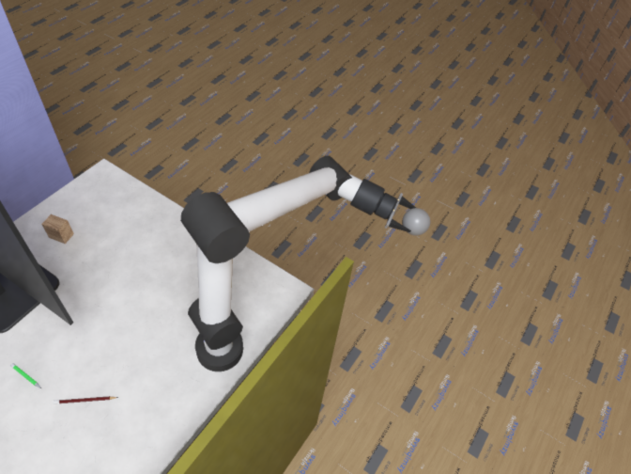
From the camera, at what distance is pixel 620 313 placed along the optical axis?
2.23 meters

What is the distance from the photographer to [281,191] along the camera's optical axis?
3.118 feet

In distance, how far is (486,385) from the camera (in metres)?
1.98

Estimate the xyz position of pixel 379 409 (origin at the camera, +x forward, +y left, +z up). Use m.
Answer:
(1.885, -0.236, -0.633)

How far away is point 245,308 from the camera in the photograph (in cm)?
114.9

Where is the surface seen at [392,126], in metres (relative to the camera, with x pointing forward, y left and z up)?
(2.903, -0.432, 0.623)

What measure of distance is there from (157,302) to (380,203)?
56.5cm

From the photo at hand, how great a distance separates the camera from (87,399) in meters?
0.99

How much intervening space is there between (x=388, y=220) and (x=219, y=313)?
0.49 m

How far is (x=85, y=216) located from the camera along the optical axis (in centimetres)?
127.8

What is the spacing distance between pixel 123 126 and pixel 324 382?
1.94 metres

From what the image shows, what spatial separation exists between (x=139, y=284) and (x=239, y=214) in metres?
0.49

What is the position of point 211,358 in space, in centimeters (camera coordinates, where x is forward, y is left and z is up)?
(103.1, 21.1, -24.8)

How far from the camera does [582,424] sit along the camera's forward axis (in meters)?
1.91

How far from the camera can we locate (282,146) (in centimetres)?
273.6

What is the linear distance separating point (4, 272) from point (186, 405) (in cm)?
44.9

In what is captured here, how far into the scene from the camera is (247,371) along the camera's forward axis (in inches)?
42.04
